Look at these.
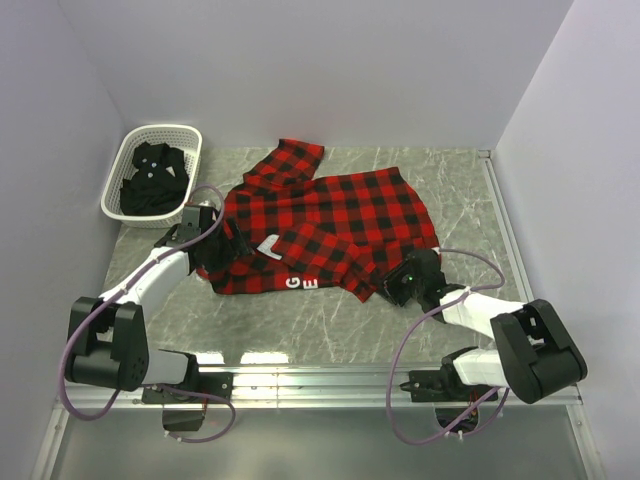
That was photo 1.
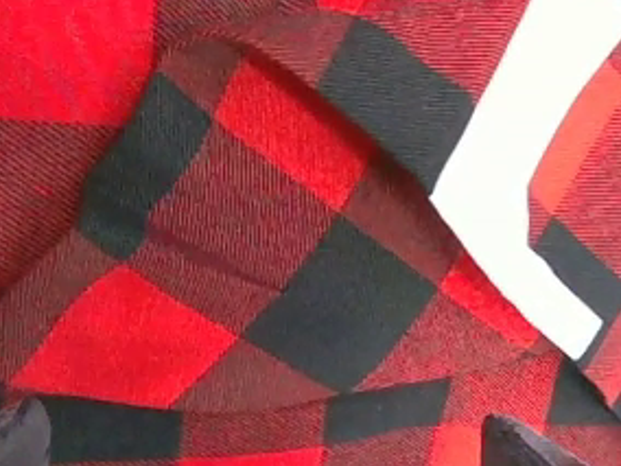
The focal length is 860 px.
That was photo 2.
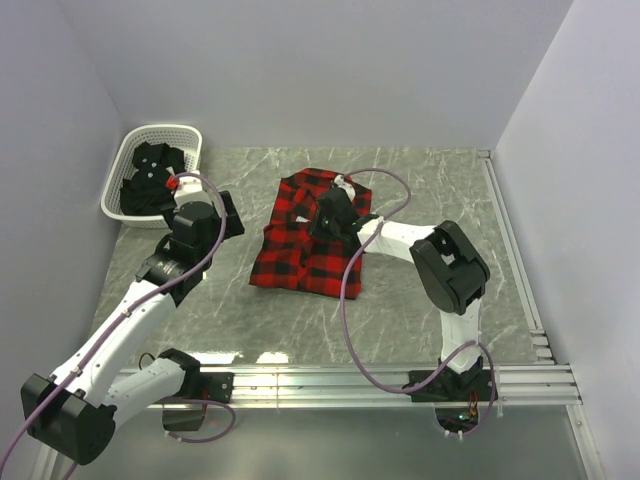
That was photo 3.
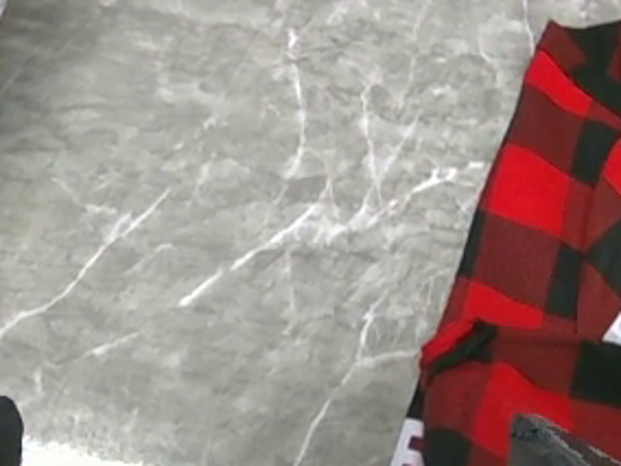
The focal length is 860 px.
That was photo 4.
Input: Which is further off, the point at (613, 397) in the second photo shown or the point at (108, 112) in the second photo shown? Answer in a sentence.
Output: Depth comparison of the point at (613, 397) in the second photo shown and the point at (108, 112) in the second photo shown: the farther is the point at (613, 397) in the second photo shown.
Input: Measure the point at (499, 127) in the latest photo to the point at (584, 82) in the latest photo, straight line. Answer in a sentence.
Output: The distance separating the point at (499, 127) in the latest photo and the point at (584, 82) in the latest photo is roughly 2.0 in.
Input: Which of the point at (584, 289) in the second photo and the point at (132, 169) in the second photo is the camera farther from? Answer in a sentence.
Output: Given the point at (584, 289) in the second photo and the point at (132, 169) in the second photo, the farther one from the lens is the point at (584, 289) in the second photo.
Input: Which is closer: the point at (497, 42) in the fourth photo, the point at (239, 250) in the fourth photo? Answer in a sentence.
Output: In the comparison between the point at (497, 42) in the fourth photo and the point at (239, 250) in the fourth photo, the closer to the camera is the point at (239, 250) in the fourth photo.
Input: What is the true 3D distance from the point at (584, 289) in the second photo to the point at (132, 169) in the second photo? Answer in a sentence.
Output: The real-world distance between the point at (584, 289) in the second photo and the point at (132, 169) in the second photo is approximately 4.6 in.
